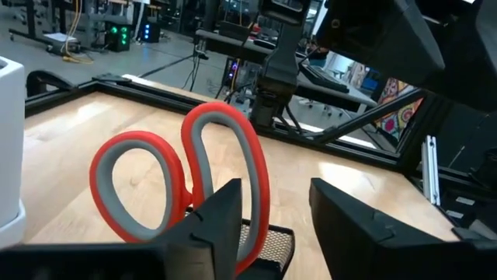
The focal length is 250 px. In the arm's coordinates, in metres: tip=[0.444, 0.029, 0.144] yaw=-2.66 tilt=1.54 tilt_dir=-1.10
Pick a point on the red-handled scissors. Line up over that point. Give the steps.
Red-handled scissors: pixel (216, 112)
Where the gripper would land: below the image
Gap right in the image ≈ -0.032 m
Gap up in the image ≈ 0.004 m
Image right, in the arm's axes = (cos(yaw), sin(yaw)) = (cos(-2.66), sin(-2.66)) = (-0.886, -0.463)
Image up, in the arm's axes = (-sin(yaw), cos(yaw)) = (0.463, -0.886)
Move = gap right × image right + gap up × image up = -0.032 × (-0.886, -0.463) + 0.004 × (0.463, -0.886) = (0.030, 0.011) m
Target = tip + move = (0.444, 0.029) + (0.030, 0.011) = (0.474, 0.040) m
Distance to move = √(0.030² + 0.011²) = 0.032 m
Lined up already (within 0.02 m)? 0.032 ≥ 0.02, so no
